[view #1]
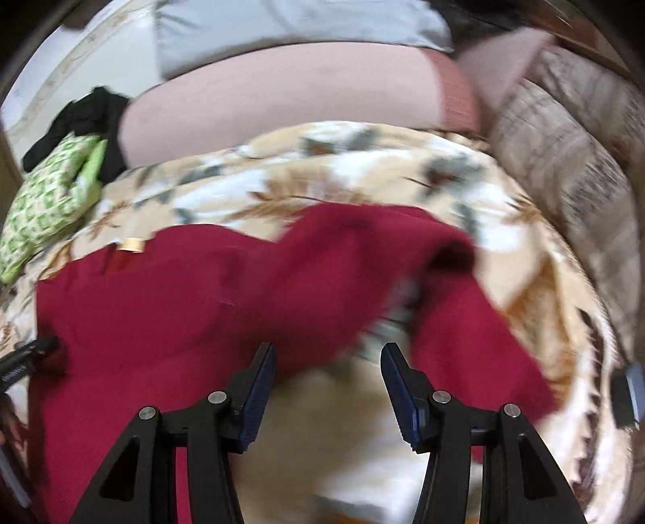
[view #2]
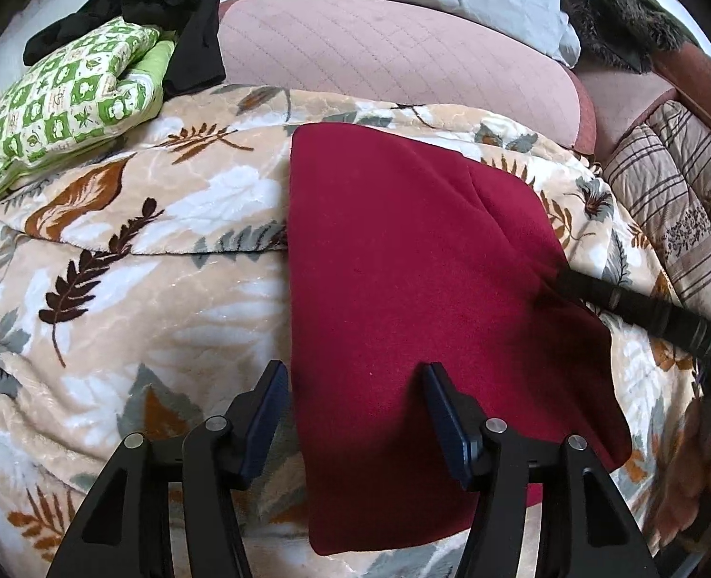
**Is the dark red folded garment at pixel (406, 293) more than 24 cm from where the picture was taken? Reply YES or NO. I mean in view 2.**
NO

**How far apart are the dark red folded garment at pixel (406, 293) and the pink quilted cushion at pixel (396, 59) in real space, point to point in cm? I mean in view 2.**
It comes to 37.4 cm.

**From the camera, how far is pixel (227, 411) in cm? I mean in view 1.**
It's roughly 6.9 cm from the lens.

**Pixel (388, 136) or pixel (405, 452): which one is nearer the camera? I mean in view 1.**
That's pixel (405, 452).

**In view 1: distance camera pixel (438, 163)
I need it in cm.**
Somewhere near 29.4 cm.

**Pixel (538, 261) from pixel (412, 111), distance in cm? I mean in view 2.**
The distance is about 28.1 cm.

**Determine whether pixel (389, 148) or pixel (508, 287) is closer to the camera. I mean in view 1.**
That's pixel (508, 287).

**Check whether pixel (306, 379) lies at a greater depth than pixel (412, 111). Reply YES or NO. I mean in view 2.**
NO

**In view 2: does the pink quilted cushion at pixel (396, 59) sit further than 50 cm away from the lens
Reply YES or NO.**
NO

